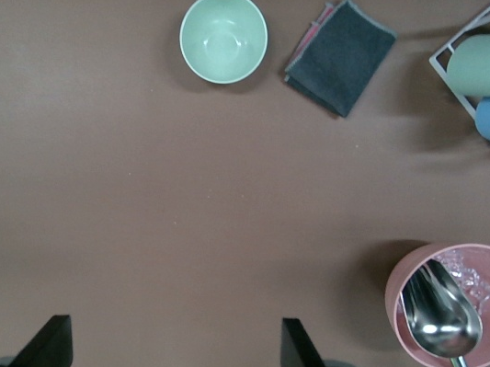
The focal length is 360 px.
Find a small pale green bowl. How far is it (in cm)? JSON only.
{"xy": [223, 31], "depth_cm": 52.4}
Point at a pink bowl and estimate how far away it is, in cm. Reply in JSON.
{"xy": [479, 255], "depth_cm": 53.9}
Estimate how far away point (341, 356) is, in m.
0.627
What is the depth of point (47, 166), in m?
0.575
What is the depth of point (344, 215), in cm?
58.4
